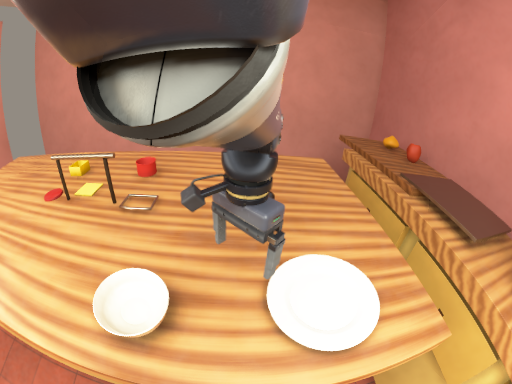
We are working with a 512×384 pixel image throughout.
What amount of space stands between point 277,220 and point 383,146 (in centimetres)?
157.7

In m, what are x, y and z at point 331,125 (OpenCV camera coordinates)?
(0.860, -0.757, 2.329)

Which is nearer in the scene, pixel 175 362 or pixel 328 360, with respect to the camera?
pixel 175 362

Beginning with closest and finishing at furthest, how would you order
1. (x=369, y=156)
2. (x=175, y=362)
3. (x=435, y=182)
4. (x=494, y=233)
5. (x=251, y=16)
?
(x=251, y=16)
(x=175, y=362)
(x=494, y=233)
(x=435, y=182)
(x=369, y=156)

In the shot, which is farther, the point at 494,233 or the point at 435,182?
the point at 435,182

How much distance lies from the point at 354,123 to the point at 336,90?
0.457m

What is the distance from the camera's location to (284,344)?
0.337m

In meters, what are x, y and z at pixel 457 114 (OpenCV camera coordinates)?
(1.364, -0.525, 0.978)

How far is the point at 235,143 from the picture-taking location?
0.382 feet

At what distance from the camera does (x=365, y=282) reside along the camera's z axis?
453 millimetres

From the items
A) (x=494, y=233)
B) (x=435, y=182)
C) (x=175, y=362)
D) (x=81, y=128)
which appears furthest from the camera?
(x=81, y=128)

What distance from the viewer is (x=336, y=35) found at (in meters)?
1.817

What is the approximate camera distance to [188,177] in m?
0.896

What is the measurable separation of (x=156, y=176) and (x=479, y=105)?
1877mm

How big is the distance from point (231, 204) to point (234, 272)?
0.794ft

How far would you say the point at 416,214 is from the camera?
73.6 centimetres

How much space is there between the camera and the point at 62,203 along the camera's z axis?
627 millimetres

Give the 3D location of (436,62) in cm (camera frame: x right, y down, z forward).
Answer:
(137.3, -98.5, 106.2)

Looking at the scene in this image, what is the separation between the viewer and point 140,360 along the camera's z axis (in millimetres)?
269

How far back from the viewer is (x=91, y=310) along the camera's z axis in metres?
0.326

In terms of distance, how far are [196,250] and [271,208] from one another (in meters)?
0.325

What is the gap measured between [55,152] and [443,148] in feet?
14.077

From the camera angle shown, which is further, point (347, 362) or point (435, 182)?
point (435, 182)
